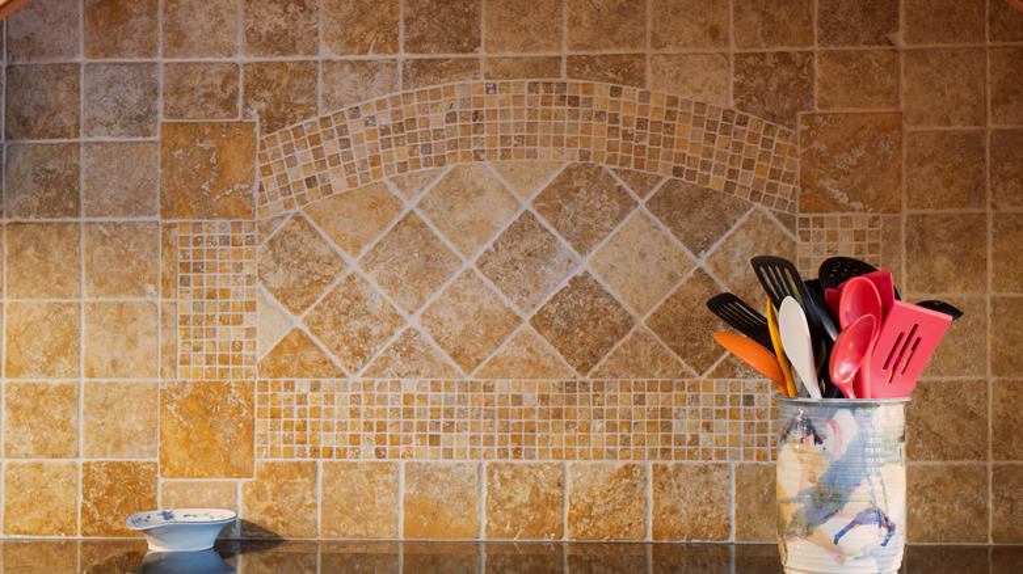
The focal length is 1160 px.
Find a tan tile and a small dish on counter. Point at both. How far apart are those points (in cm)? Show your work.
Tan tile: pixel (850, 163), depth ≈ 147.3 cm
Small dish on counter: pixel (180, 527), depth ≈ 139.2 cm
Offset across the image ≈ 94.1 cm
Depth offset = 147.3 - 139.2 = 8.1 cm
Straight-line distance = √(offset across the image² + depth offset²) = √(94.1² + 8.1²) = 94.4 cm
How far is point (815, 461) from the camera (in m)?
1.192
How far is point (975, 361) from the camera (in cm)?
146.2
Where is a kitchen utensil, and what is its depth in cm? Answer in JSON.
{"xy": [799, 344], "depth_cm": 120.8}
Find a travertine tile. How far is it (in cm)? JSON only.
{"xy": [206, 430], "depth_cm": 149.1}
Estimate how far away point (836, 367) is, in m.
1.189
